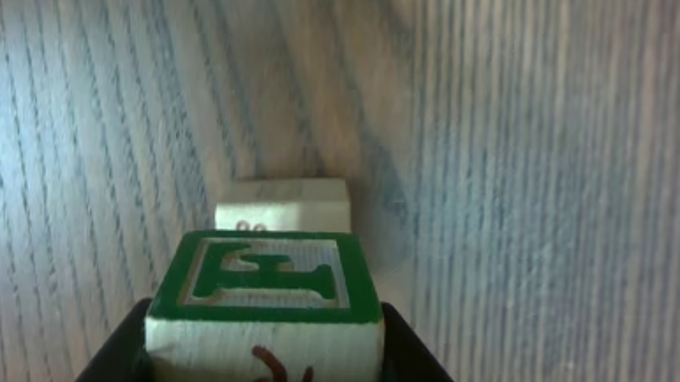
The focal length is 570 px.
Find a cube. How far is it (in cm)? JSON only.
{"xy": [263, 321], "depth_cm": 7.4}
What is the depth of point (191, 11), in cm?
15.3
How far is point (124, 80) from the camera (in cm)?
15.6
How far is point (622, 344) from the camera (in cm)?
15.6
